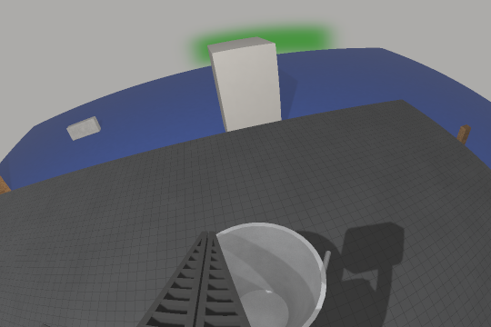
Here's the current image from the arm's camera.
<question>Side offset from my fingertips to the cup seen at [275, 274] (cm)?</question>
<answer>right by 5.4 cm</answer>
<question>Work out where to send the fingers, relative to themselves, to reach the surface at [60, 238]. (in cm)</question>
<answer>left by 26.5 cm, down by 12.0 cm, forward by 13.3 cm</answer>
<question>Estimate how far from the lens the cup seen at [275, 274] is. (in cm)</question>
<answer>~17.9 cm</answer>
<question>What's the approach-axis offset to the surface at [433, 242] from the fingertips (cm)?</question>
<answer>~3.1 cm</answer>
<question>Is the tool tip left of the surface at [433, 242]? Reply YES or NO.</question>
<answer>YES</answer>
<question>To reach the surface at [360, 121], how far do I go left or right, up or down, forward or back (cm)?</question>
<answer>right by 29.3 cm, up by 5.6 cm, forward by 29.9 cm</answer>
